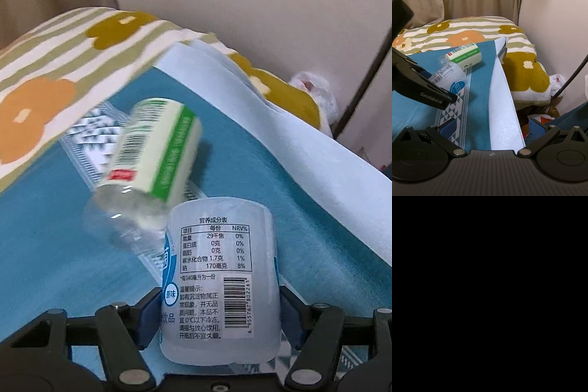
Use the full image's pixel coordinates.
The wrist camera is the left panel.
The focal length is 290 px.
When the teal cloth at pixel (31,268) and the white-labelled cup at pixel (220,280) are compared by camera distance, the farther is the teal cloth.
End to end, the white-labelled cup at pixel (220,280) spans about three inches.
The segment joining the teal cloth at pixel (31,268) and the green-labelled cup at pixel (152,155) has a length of six inches.
